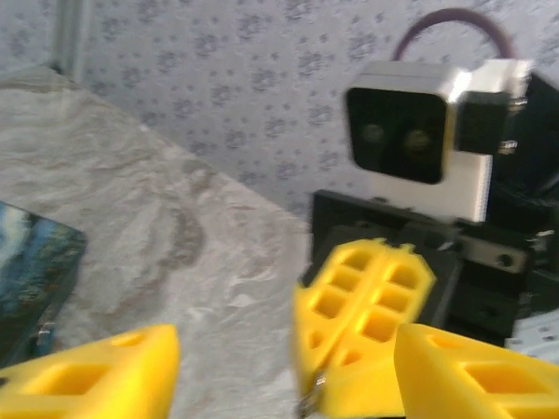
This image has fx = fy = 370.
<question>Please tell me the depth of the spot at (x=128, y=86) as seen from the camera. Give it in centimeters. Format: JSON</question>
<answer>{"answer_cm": 71.2}</answer>
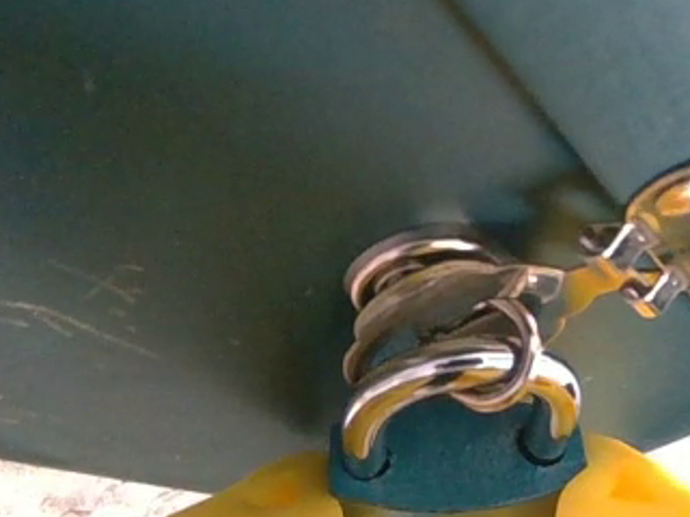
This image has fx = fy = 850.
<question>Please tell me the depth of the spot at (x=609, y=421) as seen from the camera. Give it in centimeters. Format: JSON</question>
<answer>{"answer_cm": 11.4}</answer>
